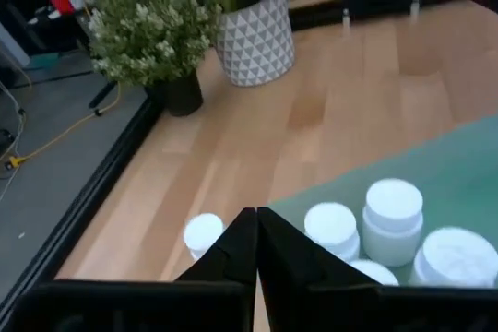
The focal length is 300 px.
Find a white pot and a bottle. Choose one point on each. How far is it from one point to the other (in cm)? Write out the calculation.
White pot: pixel (255, 41), depth ≈ 44.6 cm
Bottle: pixel (393, 210), depth ≈ 20.3 cm
Offset in the image plane ≈ 22.8 cm
Depth offset = 44.6 - 20.3 = 24.3 cm
Total distance = √(offset in the image plane² + depth offset²) = √(22.8² + 24.3²) = 33.3 cm
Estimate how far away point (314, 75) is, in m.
0.471
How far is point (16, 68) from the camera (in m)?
3.790
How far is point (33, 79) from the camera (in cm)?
384.6
